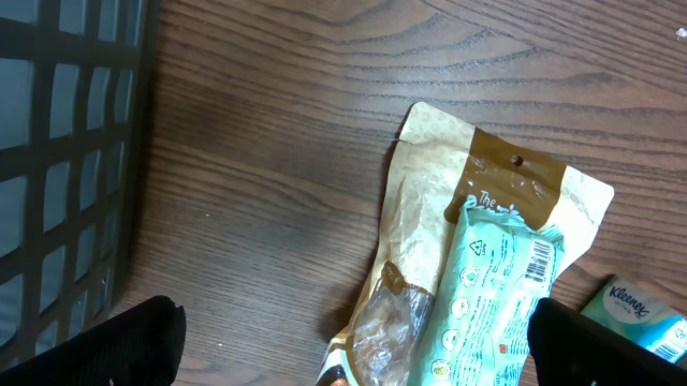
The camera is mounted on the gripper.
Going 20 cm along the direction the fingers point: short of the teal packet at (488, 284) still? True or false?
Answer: false
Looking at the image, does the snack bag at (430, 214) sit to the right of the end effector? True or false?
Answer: true
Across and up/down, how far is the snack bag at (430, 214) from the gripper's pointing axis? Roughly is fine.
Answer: right: 5 cm; down: 3 cm
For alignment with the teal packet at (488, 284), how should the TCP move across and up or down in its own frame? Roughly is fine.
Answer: right: 8 cm; down: 7 cm
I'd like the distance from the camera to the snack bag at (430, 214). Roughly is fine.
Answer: 21 cm
